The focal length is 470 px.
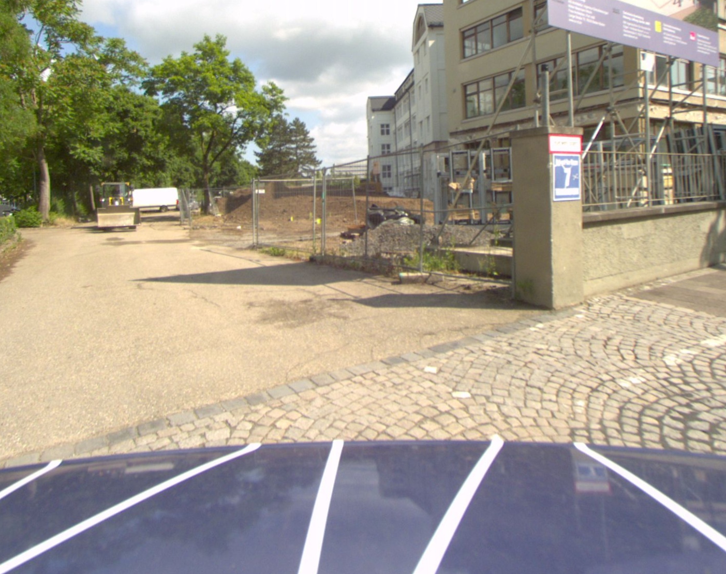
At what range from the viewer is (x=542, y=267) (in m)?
5.10

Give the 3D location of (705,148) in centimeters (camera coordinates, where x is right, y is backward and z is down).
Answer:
(722, -1004, -297)

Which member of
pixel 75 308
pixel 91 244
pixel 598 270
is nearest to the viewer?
pixel 598 270

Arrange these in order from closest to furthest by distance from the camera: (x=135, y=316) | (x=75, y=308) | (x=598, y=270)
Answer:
1. (x=598, y=270)
2. (x=135, y=316)
3. (x=75, y=308)

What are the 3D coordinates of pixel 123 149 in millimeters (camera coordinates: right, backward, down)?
(-19083, -34957, -10773)

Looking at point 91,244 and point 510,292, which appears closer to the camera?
point 510,292

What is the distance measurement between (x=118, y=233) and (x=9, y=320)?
1716 centimetres

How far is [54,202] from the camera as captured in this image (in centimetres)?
2829

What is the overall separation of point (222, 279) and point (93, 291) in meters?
2.13

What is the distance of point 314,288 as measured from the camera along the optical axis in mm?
7725

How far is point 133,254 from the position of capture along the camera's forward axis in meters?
13.4

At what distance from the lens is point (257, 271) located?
953 cm

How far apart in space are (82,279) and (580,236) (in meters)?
8.77

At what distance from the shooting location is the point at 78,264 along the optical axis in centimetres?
1121

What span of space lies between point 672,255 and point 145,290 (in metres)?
7.98

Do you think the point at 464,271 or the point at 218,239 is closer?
the point at 464,271

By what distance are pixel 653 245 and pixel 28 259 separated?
14.2 m

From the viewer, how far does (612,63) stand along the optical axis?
7.31 m

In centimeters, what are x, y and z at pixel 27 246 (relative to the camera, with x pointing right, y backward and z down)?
(-1185, -1592, -141)

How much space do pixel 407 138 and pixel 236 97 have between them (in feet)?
176

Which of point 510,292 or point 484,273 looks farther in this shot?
point 484,273

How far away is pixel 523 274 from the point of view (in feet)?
17.6

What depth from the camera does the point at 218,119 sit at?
25930 millimetres
